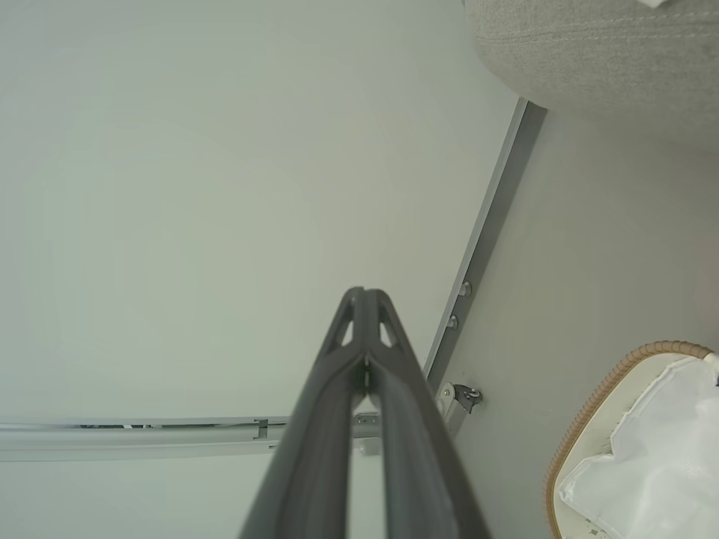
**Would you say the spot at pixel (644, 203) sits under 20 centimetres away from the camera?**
no

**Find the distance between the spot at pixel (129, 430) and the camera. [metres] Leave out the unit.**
0.795

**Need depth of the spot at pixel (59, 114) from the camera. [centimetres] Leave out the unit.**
52.5

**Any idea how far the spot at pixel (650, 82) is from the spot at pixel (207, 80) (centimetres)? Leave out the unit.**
55.8

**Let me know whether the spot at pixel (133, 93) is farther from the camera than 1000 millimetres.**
no

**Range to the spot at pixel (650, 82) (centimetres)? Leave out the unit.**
19.5

